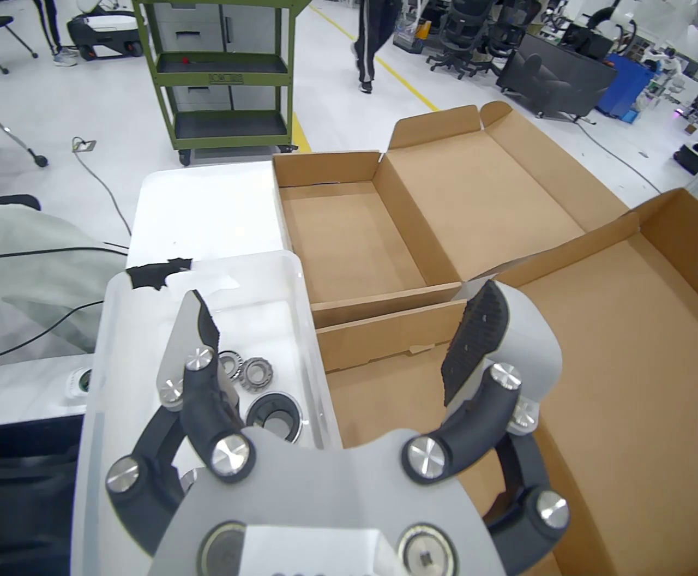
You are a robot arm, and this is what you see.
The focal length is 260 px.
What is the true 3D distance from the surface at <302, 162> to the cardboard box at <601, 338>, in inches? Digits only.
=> 19.3
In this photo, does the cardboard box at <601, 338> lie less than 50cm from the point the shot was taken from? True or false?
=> True
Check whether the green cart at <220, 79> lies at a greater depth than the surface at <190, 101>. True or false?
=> False
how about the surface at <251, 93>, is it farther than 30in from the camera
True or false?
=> True
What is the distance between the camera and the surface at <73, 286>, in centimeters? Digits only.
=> 53.6
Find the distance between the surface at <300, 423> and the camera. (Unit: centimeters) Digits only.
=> 26.8
